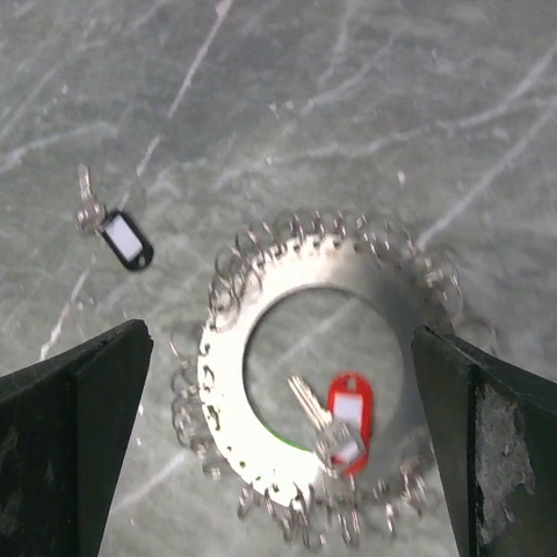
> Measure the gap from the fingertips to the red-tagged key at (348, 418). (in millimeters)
99 mm
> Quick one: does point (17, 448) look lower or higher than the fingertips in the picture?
lower
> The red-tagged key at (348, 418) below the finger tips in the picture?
yes
